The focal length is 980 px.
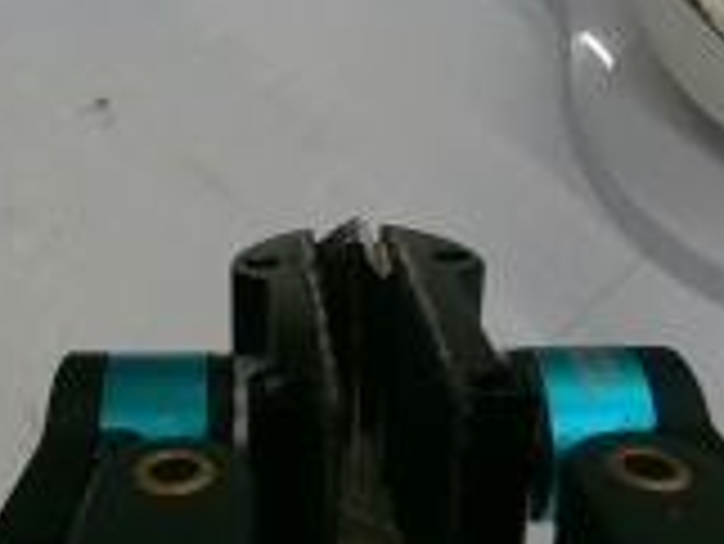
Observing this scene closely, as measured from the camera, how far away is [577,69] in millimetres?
303

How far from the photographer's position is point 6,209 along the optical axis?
308 mm

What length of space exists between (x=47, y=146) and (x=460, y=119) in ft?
0.449

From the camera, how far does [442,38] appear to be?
33.0 cm

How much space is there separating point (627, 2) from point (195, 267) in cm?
15.5

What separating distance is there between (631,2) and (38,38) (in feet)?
0.666

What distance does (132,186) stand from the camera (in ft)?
1.015

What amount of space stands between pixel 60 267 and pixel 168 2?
0.114m

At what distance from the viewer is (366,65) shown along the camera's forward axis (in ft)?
1.075

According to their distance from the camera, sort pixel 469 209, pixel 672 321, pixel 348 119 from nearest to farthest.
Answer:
pixel 672 321 < pixel 469 209 < pixel 348 119

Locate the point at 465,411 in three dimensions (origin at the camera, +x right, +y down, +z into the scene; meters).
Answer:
(0.008, 0.011, 0.081)

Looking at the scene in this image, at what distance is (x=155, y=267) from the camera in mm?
293

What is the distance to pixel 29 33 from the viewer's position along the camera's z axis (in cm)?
34.8

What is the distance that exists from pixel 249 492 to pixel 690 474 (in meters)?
0.032

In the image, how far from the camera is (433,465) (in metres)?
0.088

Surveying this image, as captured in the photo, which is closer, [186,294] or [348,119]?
[186,294]

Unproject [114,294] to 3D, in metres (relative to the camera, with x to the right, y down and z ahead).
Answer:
(-0.075, 0.007, 0.290)

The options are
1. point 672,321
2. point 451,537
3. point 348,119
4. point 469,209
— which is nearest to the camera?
point 451,537

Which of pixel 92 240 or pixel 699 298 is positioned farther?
pixel 92 240

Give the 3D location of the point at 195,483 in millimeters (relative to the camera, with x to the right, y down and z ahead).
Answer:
(-12, 15, 68)

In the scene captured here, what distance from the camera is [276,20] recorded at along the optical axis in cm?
34.2
